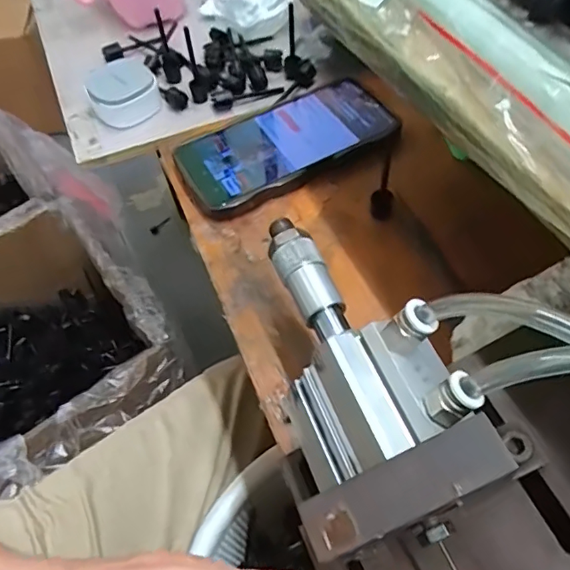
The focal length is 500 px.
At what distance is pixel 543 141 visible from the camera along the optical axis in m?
0.184

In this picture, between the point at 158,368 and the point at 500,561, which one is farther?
the point at 158,368

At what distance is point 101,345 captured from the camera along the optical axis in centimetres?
81.5

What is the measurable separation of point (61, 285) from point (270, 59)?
0.535m

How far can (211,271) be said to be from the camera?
0.335m

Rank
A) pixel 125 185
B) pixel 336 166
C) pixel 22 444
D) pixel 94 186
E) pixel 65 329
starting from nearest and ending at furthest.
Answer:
1. pixel 336 166
2. pixel 22 444
3. pixel 65 329
4. pixel 94 186
5. pixel 125 185

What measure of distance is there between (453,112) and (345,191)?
6.06 inches

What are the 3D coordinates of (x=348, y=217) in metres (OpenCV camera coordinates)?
(0.045, -0.048, 0.357)

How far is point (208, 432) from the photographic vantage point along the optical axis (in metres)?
0.440

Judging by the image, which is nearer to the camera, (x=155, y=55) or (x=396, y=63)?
(x=396, y=63)

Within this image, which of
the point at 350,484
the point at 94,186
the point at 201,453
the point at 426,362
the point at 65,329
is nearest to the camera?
the point at 350,484

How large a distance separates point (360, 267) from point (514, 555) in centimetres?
18.5

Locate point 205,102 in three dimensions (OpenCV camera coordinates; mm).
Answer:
(-68, -157, 433)

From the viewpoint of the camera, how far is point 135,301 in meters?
0.637

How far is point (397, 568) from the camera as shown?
21.5 cm

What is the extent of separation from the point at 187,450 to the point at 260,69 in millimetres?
334

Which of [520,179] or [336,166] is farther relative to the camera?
[336,166]

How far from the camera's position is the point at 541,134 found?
185 millimetres

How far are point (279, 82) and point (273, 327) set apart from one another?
0.243m

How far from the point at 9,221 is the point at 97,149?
388mm

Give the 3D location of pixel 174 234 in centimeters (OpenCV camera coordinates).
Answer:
(-28.3, -12.9, 129.0)

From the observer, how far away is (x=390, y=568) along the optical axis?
0.216 m

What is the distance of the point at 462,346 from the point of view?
0.637 ft
